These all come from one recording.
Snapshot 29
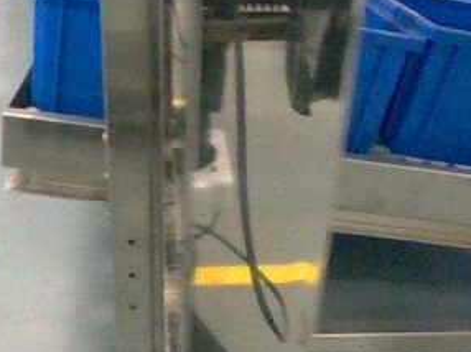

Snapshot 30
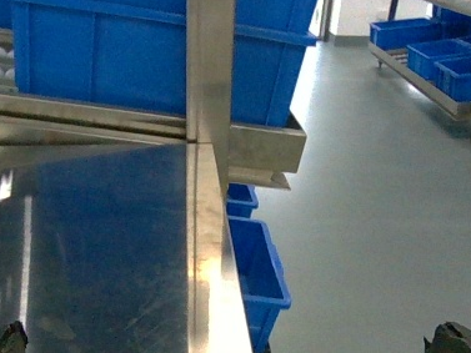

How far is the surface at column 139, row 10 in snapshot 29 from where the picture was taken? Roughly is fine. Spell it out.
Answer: sixty-six centimetres
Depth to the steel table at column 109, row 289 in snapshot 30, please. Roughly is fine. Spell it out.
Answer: forty-three centimetres
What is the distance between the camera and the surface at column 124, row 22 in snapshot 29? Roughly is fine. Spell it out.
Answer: sixty-six centimetres
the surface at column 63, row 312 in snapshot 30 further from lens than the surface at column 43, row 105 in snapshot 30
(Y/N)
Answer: N
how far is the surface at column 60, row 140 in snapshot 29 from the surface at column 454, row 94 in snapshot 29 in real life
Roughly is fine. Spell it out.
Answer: fifty centimetres
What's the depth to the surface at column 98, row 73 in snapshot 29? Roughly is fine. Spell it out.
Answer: seventy-nine centimetres
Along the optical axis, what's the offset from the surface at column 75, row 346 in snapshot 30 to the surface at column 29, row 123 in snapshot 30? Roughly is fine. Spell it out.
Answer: thirty-eight centimetres
